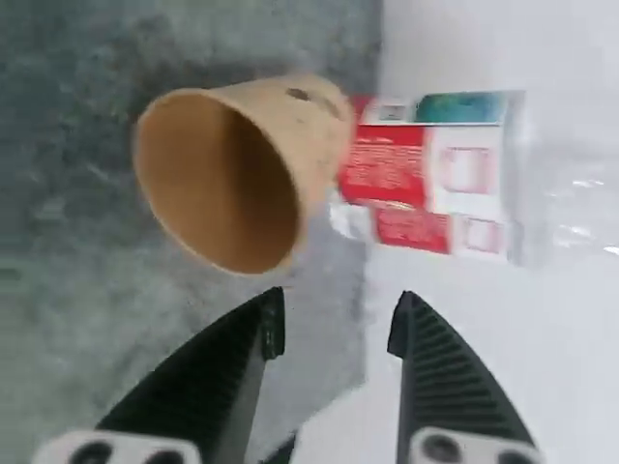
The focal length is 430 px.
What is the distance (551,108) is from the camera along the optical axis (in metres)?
0.301

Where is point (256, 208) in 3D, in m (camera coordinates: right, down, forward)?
(-0.029, -0.012, 0.207)

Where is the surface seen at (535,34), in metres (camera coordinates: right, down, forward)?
(0.152, -0.139, 0.306)

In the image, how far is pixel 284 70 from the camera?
0.248 metres

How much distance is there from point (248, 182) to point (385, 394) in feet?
0.835

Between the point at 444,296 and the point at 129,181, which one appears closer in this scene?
the point at 129,181

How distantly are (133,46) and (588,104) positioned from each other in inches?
10.94

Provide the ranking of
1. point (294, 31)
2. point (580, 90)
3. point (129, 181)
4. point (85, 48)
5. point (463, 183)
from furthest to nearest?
point (580, 90)
point (294, 31)
point (463, 183)
point (129, 181)
point (85, 48)

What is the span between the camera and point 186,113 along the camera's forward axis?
0.182 meters

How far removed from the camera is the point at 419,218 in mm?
262

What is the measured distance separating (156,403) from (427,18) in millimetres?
342

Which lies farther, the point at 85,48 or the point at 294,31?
the point at 294,31

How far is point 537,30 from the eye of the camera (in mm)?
306

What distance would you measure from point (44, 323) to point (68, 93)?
0.259 ft

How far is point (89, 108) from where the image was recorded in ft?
0.507

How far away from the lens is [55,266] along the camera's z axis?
0.151m

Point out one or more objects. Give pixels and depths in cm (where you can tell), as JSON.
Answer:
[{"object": "clear plastic package", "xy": [456, 183]}, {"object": "tipped cup", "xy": [221, 183], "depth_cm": 20.3}]

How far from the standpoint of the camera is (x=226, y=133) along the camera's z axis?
0.205 meters
